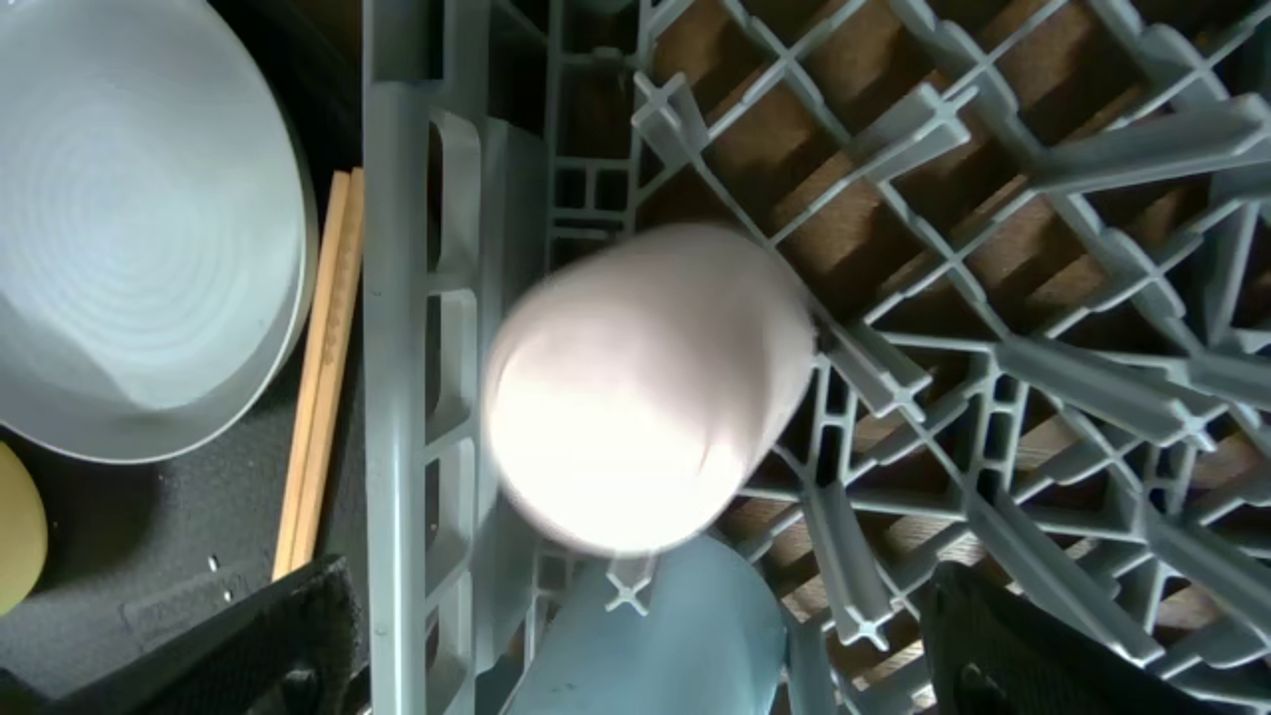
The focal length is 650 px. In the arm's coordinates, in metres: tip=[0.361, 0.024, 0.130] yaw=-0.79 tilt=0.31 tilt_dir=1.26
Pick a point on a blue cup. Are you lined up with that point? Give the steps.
Blue cup: pixel (678, 634)
Where the gripper would land: (653, 510)
Gap right in the image ≈ 0.003 m
Gap up in the image ≈ -0.049 m
Image right, in the arm's axes = (cos(yaw), sin(yaw)) = (cos(-0.79), sin(-0.79)) = (0.704, -0.710)
Image up, in the arm's axes = (-sin(yaw), cos(yaw)) = (0.710, 0.704)
Move = gap right * image right + gap up * image up = 0.003 * (0.704, -0.710) + (-0.049) * (0.710, 0.704) = (-0.033, -0.037) m
Target = tip + move = (0.361, 0.024) + (-0.033, -0.037) = (0.328, -0.013) m
Length of the move = sqrt((-0.033)^2 + (-0.037)^2) = 0.050 m
Lined up (within 0.02 m)? 0.050 >= 0.02, so no
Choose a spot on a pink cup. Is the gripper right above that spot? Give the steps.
Pink cup: pixel (646, 386)
Where the gripper would land: (653, 510)
Gap right in the image ≈ -0.001 m
Gap up in the image ≈ 0.025 m
Image right, in the arm's axes = (cos(yaw), sin(yaw)) = (cos(-0.79), sin(-0.79)) = (0.704, -0.710)
Image up, in the arm's axes = (-sin(yaw), cos(yaw)) = (0.710, 0.704)
Move = gap right * image right + gap up * image up = -0.001 * (0.704, -0.710) + 0.025 * (0.710, 0.704) = (0.017, 0.018) m
Target = tip + move = (0.361, 0.024) + (0.017, 0.018) = (0.378, 0.042) m
Length of the move = sqrt(0.017^2 + 0.018^2) = 0.025 m
Lined up (within 0.02 m)? 0.025 >= 0.02, so no
